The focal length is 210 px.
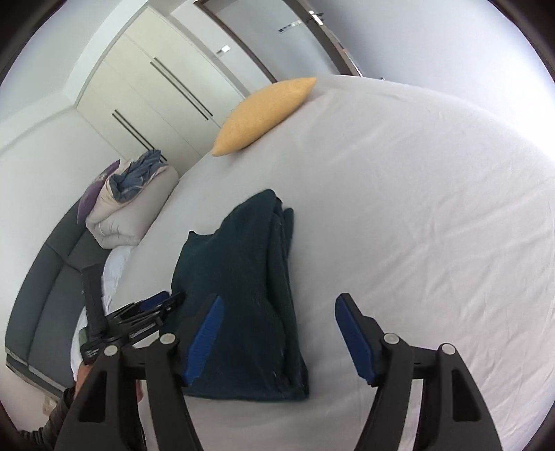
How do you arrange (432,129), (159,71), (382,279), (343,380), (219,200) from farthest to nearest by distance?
(159,71)
(219,200)
(432,129)
(382,279)
(343,380)

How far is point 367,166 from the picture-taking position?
26.3 centimetres

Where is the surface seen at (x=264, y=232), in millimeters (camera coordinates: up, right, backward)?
(6, -17, -260)

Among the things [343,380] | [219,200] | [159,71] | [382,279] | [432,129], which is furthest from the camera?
[159,71]

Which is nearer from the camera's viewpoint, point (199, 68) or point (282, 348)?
point (282, 348)

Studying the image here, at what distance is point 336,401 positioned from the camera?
12.3 cm

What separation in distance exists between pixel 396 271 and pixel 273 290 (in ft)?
0.389

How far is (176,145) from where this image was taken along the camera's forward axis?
2.250m

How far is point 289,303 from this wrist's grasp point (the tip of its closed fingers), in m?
0.071

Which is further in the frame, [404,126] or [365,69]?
[365,69]

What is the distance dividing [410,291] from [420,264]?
0.025m

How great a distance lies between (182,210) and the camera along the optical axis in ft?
2.661

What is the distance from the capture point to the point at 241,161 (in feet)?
2.167

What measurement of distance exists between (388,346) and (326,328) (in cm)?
10.8

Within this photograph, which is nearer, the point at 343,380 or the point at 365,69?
the point at 343,380

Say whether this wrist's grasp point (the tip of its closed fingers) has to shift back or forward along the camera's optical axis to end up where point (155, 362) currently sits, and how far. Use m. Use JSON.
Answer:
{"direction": "back", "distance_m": 0.071}

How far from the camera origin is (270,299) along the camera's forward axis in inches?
8.01

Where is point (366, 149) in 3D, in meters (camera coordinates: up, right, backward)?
(0.133, 0.132, -0.285)

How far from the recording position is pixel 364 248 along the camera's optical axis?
0.194m

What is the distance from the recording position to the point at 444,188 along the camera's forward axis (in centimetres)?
16.6

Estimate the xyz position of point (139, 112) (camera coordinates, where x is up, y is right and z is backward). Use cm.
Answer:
(150.3, -167.4, -184.2)

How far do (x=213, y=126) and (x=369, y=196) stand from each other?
2.474 m

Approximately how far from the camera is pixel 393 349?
0.066 metres

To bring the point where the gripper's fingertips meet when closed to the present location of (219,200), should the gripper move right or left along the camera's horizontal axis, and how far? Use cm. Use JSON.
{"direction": "left", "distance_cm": 16.4}

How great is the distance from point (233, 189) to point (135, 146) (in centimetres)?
256.1

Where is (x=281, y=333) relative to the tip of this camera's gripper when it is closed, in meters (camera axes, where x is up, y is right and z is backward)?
(-0.047, 0.002, -0.043)

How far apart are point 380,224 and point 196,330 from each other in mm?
186
